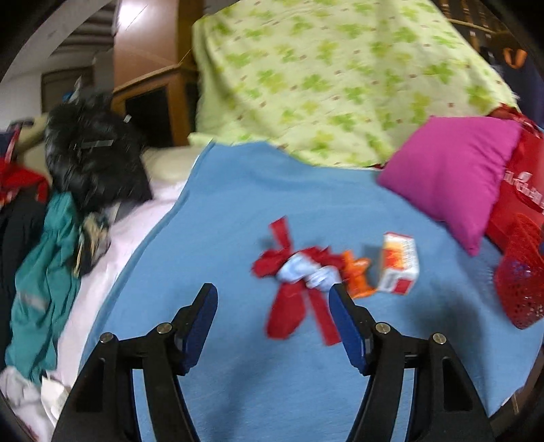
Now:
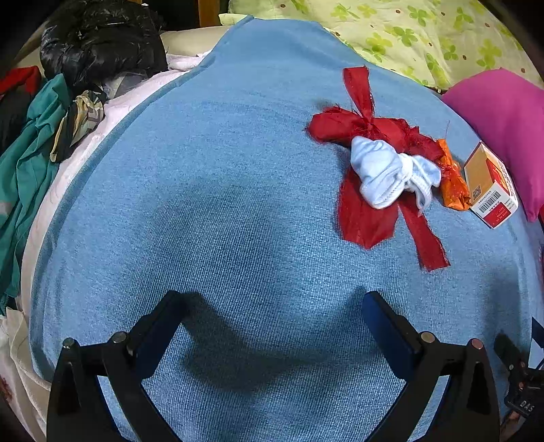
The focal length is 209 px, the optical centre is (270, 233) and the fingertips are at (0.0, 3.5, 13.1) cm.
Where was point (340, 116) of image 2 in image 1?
[271, 258]
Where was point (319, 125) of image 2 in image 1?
[257, 267]
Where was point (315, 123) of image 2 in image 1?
[255, 266]
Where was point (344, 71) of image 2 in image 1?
[271, 224]
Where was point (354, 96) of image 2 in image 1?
[279, 240]
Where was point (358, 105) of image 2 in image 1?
[283, 245]
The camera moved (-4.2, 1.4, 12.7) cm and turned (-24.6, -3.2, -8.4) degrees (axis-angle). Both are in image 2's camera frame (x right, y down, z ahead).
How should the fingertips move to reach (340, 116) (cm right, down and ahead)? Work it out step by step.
Match in image 1: (271, 258)
Lens distortion: too large to triangulate
Depth ≈ 15.6 cm
Right of the camera ≈ 6.2 cm
Down from the camera ≈ -10.3 cm
From the fingertips = (right, down, depth) - fingertips = (6.2, -10.3, 15.6) - (0.0, 3.5, 13.1) = (6.2, -13.8, 2.5) cm
Would closing now pinch that exact spot? no
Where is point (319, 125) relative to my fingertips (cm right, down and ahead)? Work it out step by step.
Match in image 1: (257, 267)
Lens distortion: too large to triangulate
Depth ≈ 16.1 cm
Right of the camera ≈ 4.2 cm
Down from the camera ≈ -9.4 cm
From the fingertips = (right, down, depth) - fingertips = (4.2, -9.4, 16.1) - (0.0, 3.5, 13.1) = (4.2, -12.9, 3.0) cm
Would closing now pinch that exact spot? no
